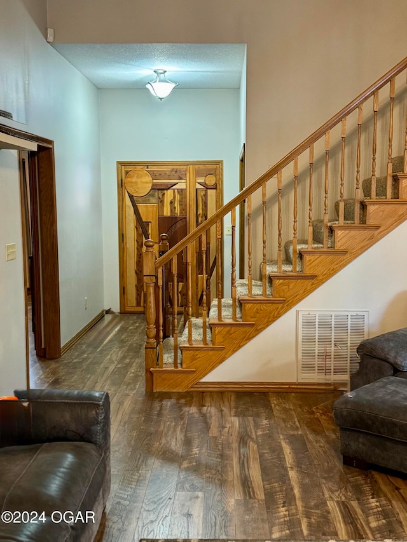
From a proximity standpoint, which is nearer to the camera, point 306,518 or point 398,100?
point 306,518

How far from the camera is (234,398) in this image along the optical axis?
3902mm

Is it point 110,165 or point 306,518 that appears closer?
point 306,518

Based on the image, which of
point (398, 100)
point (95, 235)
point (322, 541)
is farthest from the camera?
point (95, 235)

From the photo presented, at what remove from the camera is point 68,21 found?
4.72 metres

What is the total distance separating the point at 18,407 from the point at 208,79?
190 inches

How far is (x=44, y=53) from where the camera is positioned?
4.63 metres

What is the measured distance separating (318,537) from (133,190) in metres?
5.32

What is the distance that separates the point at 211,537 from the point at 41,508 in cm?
85

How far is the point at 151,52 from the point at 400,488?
13.8ft

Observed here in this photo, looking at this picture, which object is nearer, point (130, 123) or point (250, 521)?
point (250, 521)

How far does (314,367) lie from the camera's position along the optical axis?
4039 millimetres

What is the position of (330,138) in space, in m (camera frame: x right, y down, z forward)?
(1.13, -1.19, 4.74)

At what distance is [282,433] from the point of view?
328 cm

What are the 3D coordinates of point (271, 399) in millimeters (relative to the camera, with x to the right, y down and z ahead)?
(496, 940, 3877)

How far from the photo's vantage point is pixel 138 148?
679 cm

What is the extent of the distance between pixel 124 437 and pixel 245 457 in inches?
30.2

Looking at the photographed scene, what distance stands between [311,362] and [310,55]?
2711 millimetres

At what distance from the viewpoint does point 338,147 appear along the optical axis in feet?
15.5

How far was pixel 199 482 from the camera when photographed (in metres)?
2.71

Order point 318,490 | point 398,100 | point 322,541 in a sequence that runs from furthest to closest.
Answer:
point 398,100 > point 318,490 > point 322,541

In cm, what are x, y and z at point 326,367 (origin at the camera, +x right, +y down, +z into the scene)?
(94, 74, 404)

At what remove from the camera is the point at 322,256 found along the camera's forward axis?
392 cm
